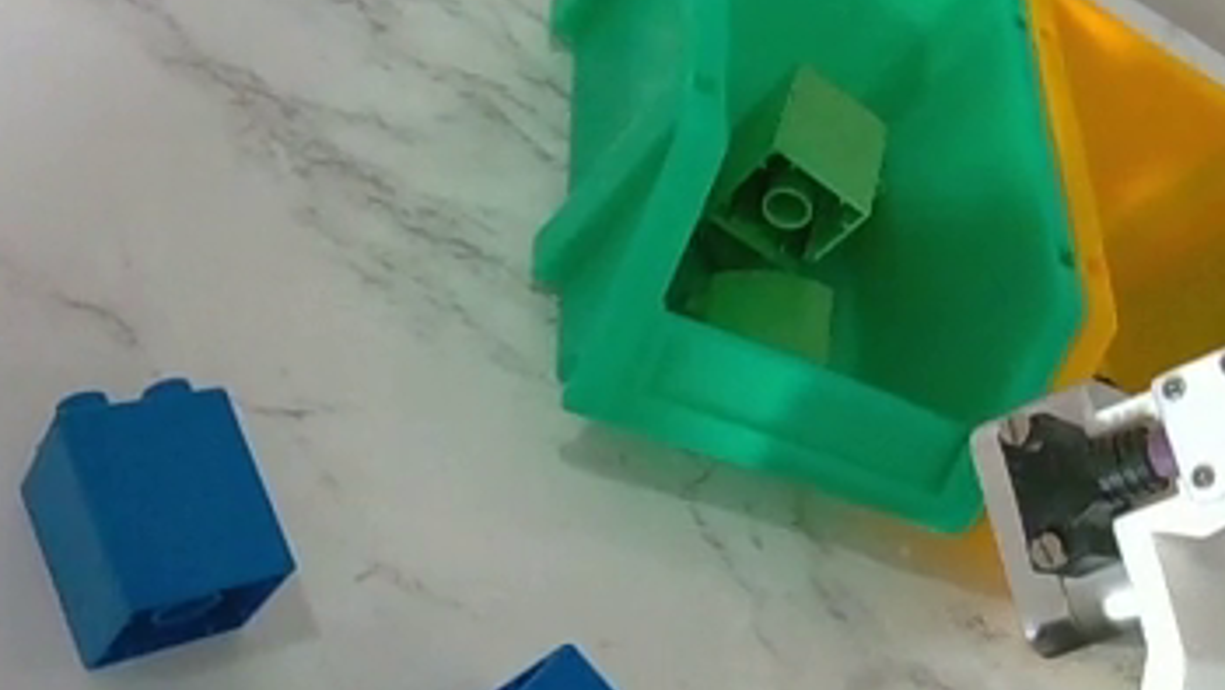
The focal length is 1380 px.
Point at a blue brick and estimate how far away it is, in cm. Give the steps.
Pixel: (141, 492)
Edge pixels: (42, 553), (255, 474)
Apparent size = sqrt((255 - 42)^2 + (553 - 474)^2) = 227 px
Actual size ≈ 4.1 cm
Distance from the camera = focal length * actual size / apparent size = 1380 * 4.1 / 227 = 24.9 cm
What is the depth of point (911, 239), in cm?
40.1
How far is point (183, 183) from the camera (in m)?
0.308
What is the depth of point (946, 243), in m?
0.388
